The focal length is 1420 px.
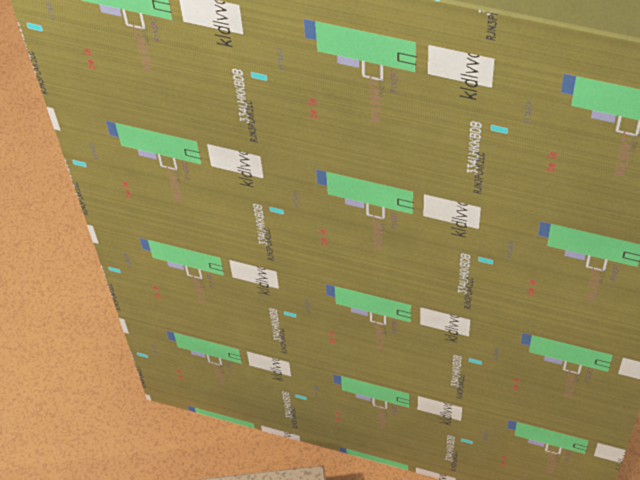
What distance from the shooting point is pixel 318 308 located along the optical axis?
50.1cm

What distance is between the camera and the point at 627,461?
0.598 metres

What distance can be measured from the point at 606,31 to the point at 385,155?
0.090 metres

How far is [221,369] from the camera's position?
0.571 m

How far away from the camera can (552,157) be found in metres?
0.386

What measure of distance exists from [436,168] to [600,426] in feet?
0.498

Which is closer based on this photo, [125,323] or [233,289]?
[233,289]

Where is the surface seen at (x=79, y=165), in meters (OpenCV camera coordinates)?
(-0.079, -0.025, 0.468)

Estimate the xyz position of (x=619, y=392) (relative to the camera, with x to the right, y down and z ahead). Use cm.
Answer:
(10.2, 5.2, 48.5)

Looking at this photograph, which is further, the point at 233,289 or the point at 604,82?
the point at 233,289

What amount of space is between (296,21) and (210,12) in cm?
2.5

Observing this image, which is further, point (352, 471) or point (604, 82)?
point (352, 471)

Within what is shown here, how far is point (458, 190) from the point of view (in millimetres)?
413

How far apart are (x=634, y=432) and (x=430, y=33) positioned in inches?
11.81

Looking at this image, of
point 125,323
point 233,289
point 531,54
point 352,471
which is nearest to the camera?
point 531,54

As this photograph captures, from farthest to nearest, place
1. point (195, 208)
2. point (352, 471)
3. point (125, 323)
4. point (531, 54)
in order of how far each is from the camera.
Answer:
1. point (352, 471)
2. point (125, 323)
3. point (195, 208)
4. point (531, 54)

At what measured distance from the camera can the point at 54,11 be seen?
40.0 centimetres

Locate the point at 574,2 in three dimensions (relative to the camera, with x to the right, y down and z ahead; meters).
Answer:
(0.062, -0.058, 0.344)

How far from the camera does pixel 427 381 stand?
0.523m

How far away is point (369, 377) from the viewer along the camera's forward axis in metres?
0.535

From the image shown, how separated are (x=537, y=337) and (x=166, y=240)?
13.1 cm

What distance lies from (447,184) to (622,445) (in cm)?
15.8

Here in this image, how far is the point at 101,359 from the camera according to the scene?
2.083ft
